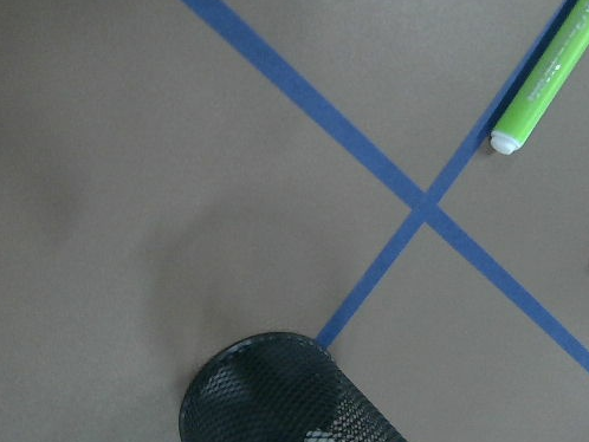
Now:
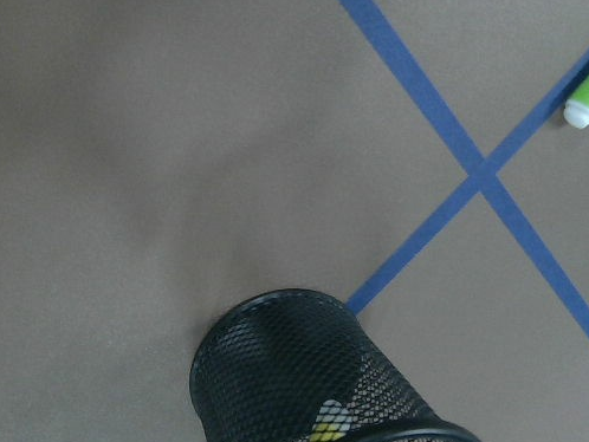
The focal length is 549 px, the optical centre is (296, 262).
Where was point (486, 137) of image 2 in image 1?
[423, 174]
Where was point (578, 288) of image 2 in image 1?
[531, 294]
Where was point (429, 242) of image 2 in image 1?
[385, 274]
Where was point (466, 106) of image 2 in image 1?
[400, 150]
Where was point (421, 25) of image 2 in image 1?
[347, 87]
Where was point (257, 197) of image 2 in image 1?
[219, 258]
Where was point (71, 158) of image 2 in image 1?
[45, 249]
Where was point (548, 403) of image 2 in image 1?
[520, 402]
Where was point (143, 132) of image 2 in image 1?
[108, 217]
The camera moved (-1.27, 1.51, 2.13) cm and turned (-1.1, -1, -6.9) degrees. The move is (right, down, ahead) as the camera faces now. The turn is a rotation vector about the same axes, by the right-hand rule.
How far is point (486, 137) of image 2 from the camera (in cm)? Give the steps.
Match in image 1: (423, 174)
Lens distortion: small
Without the rotation = (423, 174) rotated by (1.1, 1, 6.9) degrees = (444, 179)
Shift in x = 444 − 486 = -42 px
Pixels from centre = 444 − 296 = 148 px
Depth = (focal length × move right − pixels from centre × move ahead) / shift = (549 × (-1.27) − 148 × 2.13) / (-42) = (-697.23 − 315.24) / (-42) = -1012.47 / (-42) = 24.1 cm
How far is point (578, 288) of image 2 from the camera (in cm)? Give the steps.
Match in image 1: (531, 294)
Lens distortion: small
Without the rotation = (531, 294) rotated by (1.1, 1, 6.9) degrees = (537, 312)
Shift in x = 537 − 578 = -41 px
Pixels from centre = 537 − 296 = 241 px
Depth = (focal length × move right − pixels from centre × move ahead) / shift = (549 × (-1.27) − 241 × 2.13) / (-41) = (-697.23 − 513.33) / (-41) = -1210.56 / (-41) = 29.5 cm
